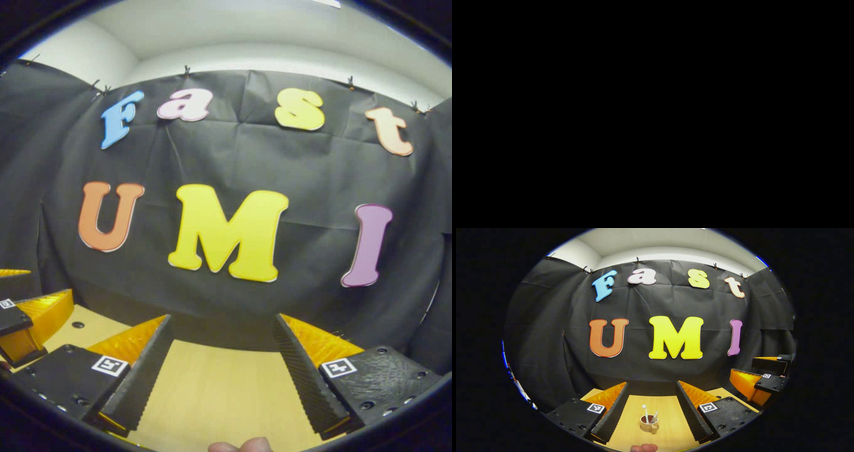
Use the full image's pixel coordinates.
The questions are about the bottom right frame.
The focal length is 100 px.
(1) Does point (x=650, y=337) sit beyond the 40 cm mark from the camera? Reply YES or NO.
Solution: YES.
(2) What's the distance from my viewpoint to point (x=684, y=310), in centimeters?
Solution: The camera is 56.2 cm from point (x=684, y=310).
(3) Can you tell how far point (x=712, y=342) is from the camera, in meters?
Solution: About 0.543 m from the camera.
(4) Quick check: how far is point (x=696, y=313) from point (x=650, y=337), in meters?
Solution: Roughly 0.340 m.
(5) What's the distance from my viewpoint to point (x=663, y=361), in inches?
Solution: Roughly 21.6 in.
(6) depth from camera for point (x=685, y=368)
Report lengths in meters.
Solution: That's 0.540 m.
